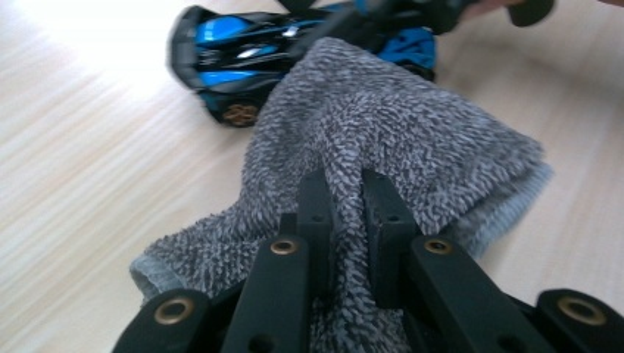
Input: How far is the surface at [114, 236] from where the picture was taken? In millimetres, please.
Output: 155 millimetres
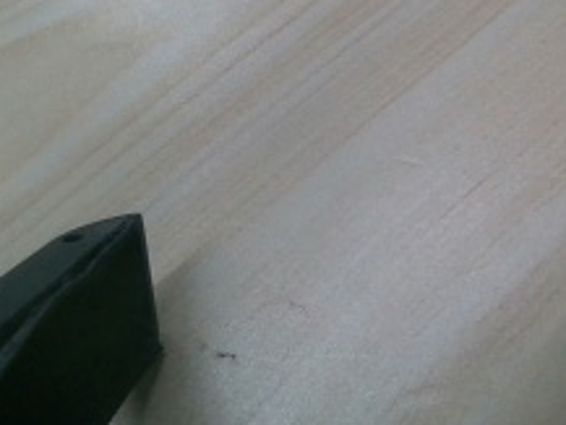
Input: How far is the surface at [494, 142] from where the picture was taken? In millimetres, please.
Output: 111 millimetres
